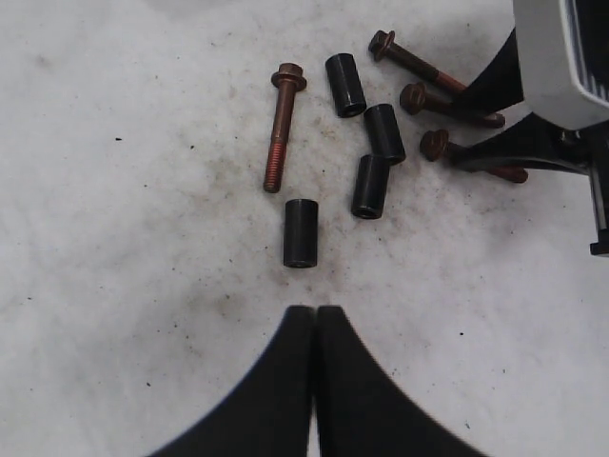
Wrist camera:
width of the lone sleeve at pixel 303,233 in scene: 1.7 centimetres
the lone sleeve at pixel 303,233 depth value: 23.7 centimetres
